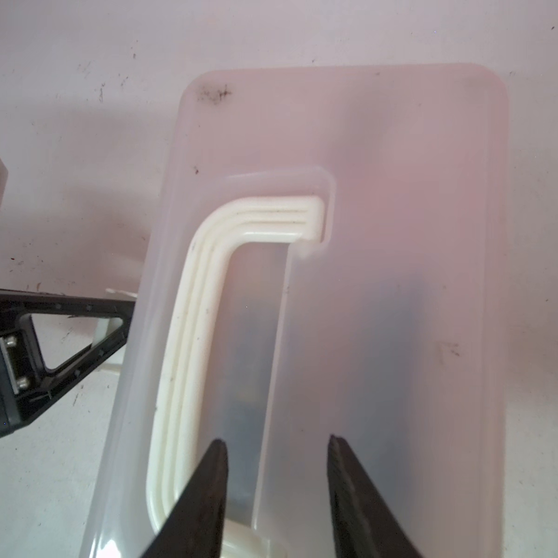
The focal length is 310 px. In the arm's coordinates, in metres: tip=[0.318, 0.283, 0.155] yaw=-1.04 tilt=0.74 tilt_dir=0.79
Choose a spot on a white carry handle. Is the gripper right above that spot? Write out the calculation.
White carry handle: at (191, 314)
Spot straight below the gripper: (313, 400)
Gap right in the picture: about -0.034 m
Gap up in the picture: about 0.043 m
Picture right, in the arm's axes = (cos(yaw), sin(yaw)) = (cos(-1.04), sin(-1.04)) = (0.506, -0.862)
Picture up, in the arm's axes = (-sin(yaw), cos(yaw)) = (0.862, 0.506)
Move = gap right * picture right + gap up * picture up = -0.034 * (0.506, -0.862) + 0.043 * (0.862, 0.506) = (0.020, 0.051) m
New position = tip + move = (0.318, 0.283) + (0.020, 0.051) = (0.338, 0.334) m
Distance to move = sqrt(0.020^2 + 0.051^2) = 0.055 m
Lined up (within 0.02 m)? 0.055 >= 0.02, so no
